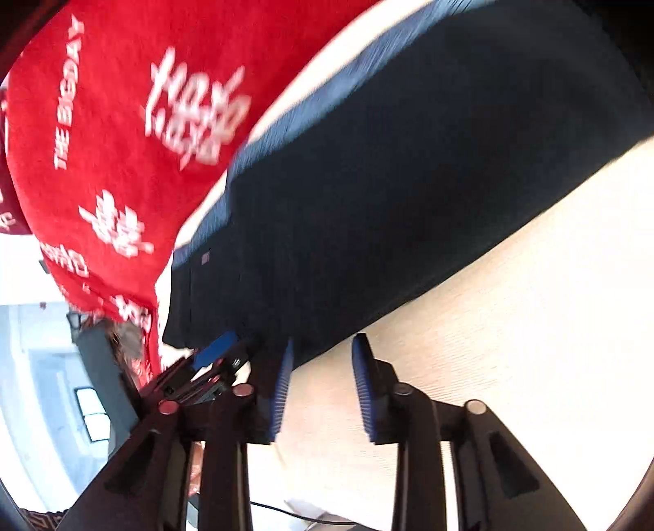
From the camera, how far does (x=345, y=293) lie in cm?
16.8

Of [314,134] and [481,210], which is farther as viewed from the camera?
[314,134]

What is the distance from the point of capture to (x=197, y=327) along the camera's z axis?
31.0 cm

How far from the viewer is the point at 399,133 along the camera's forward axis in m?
0.14

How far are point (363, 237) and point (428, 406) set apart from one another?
0.11 meters

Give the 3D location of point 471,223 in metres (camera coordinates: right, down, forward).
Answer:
(0.081, -0.030, 0.117)

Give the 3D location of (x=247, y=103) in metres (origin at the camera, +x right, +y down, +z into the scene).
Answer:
(-0.090, -0.211, 0.243)

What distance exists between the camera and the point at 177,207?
0.41m

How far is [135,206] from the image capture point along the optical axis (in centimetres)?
38.6

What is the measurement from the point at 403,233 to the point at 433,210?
0.073 ft

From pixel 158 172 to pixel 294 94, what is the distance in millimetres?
289

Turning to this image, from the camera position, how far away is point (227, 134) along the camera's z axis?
283 millimetres

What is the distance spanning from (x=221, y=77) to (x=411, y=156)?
0.24 metres

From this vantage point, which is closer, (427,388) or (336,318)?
(427,388)

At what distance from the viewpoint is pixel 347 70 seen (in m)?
0.15

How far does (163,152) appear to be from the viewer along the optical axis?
0.30 m

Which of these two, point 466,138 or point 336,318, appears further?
point 336,318

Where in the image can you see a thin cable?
[302,517]
